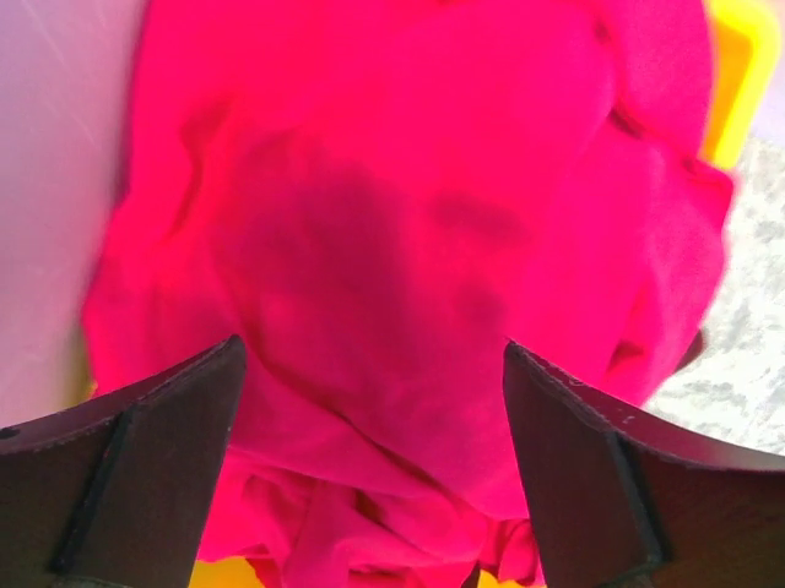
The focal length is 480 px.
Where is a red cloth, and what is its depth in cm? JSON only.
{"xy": [380, 189], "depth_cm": 16.4}
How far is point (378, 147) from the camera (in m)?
0.163
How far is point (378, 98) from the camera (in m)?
0.163
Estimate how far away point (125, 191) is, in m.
0.179
